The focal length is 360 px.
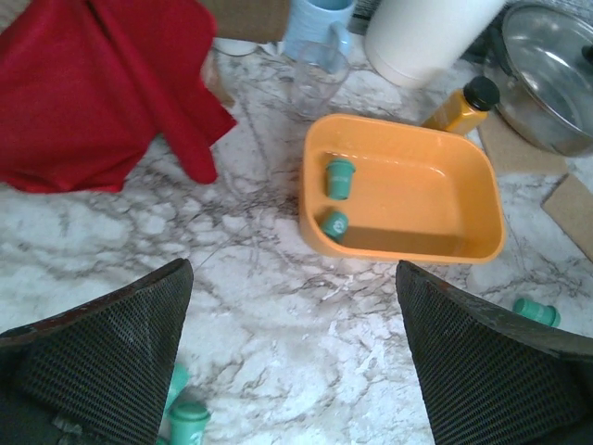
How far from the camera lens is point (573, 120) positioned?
621mm

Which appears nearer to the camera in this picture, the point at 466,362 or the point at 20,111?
the point at 466,362

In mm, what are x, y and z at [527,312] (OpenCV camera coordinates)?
(286, 110, 443)

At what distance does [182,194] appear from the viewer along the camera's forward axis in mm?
399

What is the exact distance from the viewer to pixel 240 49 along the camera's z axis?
0.47 m

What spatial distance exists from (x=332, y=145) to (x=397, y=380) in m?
0.28

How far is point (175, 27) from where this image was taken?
1.091 ft

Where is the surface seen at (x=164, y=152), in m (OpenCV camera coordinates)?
(-0.149, -0.081, 0.409)

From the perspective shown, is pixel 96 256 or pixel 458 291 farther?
pixel 96 256

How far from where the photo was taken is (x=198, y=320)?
0.36 metres

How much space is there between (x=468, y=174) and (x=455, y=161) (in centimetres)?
2.4

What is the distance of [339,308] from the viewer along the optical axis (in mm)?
404

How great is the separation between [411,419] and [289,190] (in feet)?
0.94

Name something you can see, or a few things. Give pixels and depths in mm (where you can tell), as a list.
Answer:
- clear glass [321, 74]
- red cloth [93, 93]: 346 mm

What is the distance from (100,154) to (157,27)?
14.1cm

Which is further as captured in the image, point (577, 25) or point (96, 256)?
point (577, 25)

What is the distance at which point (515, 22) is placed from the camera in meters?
0.56

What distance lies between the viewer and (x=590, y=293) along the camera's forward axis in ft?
1.68
